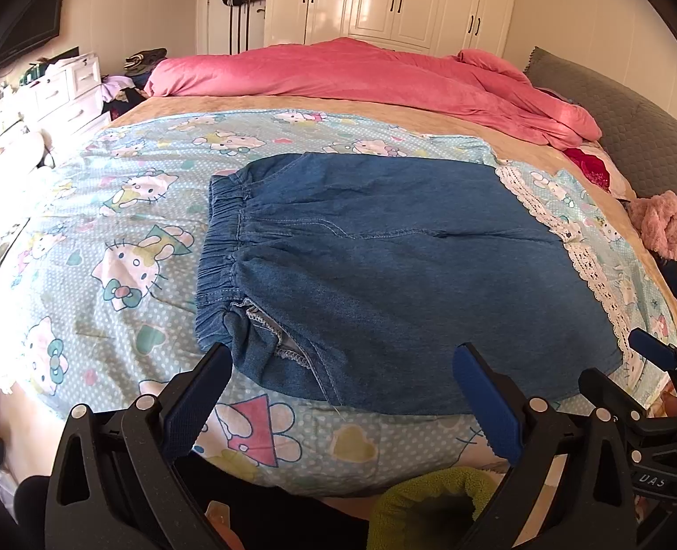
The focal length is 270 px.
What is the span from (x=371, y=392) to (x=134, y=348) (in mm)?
179

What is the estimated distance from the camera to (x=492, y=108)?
0.73 meters

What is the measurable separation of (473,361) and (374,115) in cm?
61.4

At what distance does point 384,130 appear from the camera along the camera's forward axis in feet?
1.53

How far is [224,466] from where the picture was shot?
0.440ft

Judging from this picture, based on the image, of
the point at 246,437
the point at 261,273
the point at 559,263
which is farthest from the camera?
the point at 559,263

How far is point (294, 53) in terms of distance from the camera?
653 mm

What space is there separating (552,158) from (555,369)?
3.006 ft

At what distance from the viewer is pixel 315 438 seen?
0.15 m

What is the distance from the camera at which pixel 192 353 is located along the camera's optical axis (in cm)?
16.9

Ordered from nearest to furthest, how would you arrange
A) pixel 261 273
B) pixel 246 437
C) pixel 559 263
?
pixel 246 437
pixel 261 273
pixel 559 263

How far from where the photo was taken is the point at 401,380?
161mm

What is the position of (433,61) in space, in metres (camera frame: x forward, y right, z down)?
(0.856, 0.411, -0.924)

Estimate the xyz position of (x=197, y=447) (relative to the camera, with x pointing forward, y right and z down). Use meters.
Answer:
(0.134, -0.093, 0.113)

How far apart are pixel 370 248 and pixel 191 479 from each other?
0.779 ft

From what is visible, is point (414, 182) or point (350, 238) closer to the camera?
point (350, 238)

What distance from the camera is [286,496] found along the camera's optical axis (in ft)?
0.46

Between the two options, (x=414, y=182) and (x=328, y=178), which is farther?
(x=414, y=182)

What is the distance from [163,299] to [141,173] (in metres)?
0.27

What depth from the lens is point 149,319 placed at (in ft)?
0.59

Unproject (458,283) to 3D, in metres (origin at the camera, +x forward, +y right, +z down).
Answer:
(0.230, 0.108, 0.008)

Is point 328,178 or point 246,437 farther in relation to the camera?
point 328,178

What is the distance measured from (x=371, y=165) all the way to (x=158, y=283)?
0.30 metres
